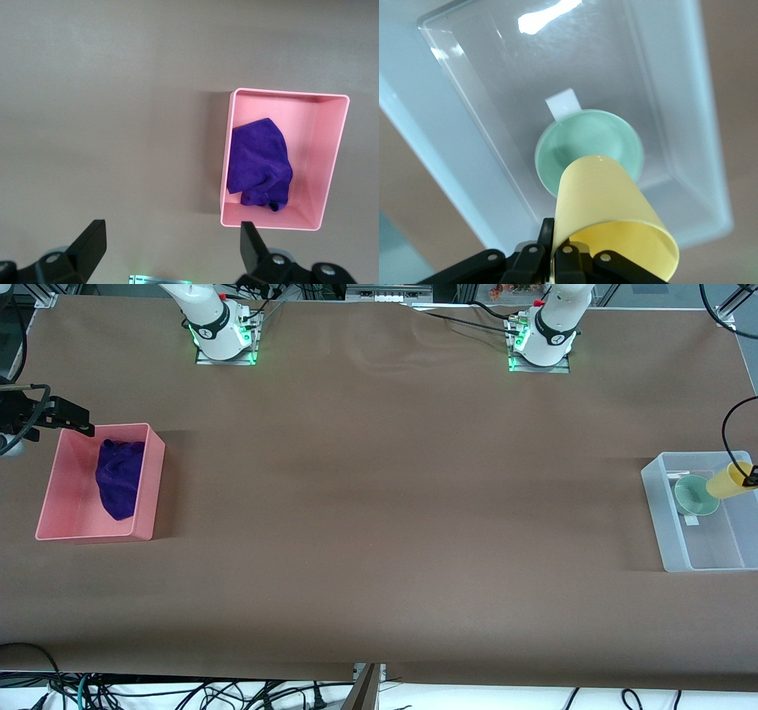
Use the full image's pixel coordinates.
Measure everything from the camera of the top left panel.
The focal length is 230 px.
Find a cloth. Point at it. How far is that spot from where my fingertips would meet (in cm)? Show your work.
Where the fingertips would meet: pixel (176, 226), depth ≈ 16.4 cm
Cloth: pixel (261, 163), depth ≈ 58.4 cm
Ahead = object depth − fingertip depth = 58.4 − 16.4 = 42.0 cm
Right of the fingertips ≈ 19.0 cm
Down from the fingertips ≈ -0.8 cm
Straight-line distance = √(ahead² + right² + down²) = √(42.0² + 19.0² + (-0.8)²) = 46.1 cm
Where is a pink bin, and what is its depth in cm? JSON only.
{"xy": [227, 159], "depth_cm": 51.9}
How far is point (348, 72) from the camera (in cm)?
54.9
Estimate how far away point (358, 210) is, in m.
0.641
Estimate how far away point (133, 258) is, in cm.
68.4
